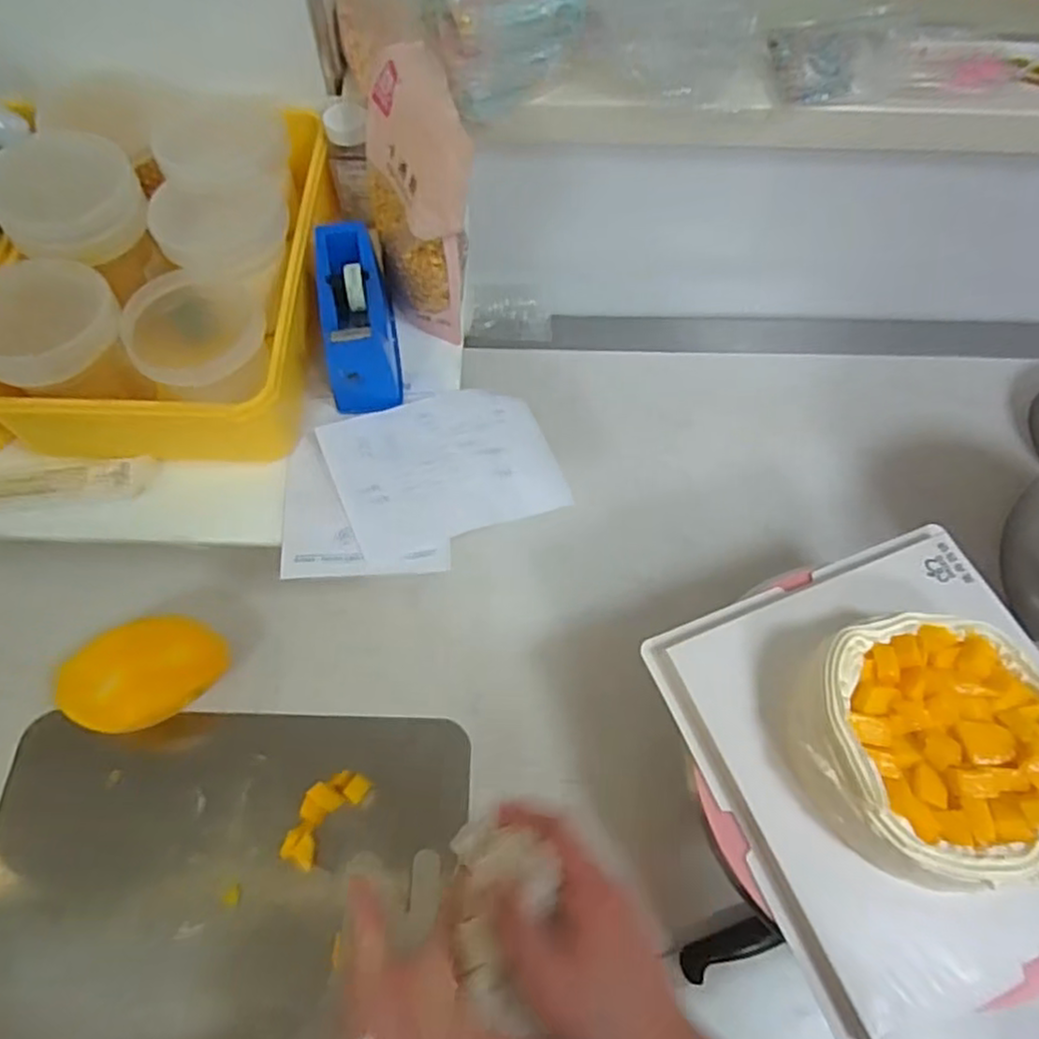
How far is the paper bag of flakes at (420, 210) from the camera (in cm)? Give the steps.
Edges: (418, 42), (418, 327)
True span ~ 23.0 cm
Span in the image = 327 - 42 = 285 px
Focal length ~ 700 px
Depth = focal length * true span / span in the image = 700 * 23.0 / 285 = 56.5 cm
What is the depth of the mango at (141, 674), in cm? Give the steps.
Edges: (62, 714), (220, 635)
True span ~ 15.6 cm
Span in the image = sqrt((220 - 62)**2 + (714 - 635)**2) = 177 px
Depth = focal length * true span / span in the image = 700 * 15.6 / 177 = 61.7 cm
